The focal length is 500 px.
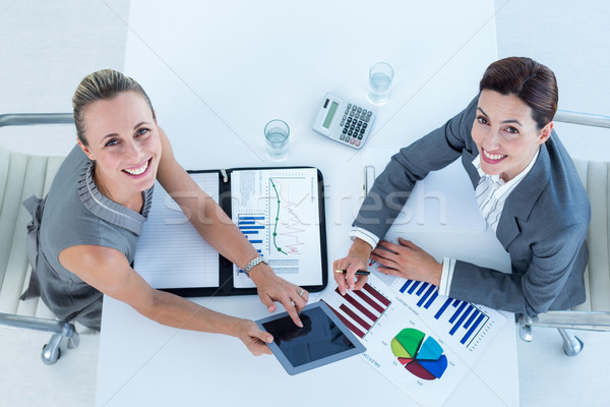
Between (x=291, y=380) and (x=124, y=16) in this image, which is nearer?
(x=291, y=380)

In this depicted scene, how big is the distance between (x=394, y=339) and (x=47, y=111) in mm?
2004

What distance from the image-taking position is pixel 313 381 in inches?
51.0

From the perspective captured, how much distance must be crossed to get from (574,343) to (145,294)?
1717mm

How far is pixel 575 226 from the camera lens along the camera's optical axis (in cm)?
118

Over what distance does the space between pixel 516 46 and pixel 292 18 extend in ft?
4.70

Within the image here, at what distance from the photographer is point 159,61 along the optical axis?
158 centimetres

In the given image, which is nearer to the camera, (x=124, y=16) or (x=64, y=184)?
(x=64, y=184)

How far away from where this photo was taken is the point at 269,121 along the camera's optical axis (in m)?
1.49

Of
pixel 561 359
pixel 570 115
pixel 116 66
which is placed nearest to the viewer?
pixel 570 115

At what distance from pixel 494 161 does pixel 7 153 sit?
1.48 m

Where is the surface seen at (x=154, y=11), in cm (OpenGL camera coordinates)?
(-49, 62, -162)

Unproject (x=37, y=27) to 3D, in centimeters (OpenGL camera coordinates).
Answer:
(-137, 90, -256)

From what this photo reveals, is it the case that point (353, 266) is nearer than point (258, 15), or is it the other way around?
point (353, 266)

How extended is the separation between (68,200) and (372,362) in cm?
87

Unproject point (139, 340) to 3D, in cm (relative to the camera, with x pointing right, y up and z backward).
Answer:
(-44, -36, -132)

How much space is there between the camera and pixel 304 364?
4.04 ft

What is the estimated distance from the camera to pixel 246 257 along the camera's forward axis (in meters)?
1.37

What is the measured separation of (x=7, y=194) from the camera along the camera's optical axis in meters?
1.60

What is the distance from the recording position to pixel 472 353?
1.31 meters

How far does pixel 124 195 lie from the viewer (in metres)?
1.29

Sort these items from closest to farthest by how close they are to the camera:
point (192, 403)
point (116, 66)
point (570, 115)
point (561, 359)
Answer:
1. point (192, 403)
2. point (570, 115)
3. point (561, 359)
4. point (116, 66)

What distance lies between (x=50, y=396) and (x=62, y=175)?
119cm
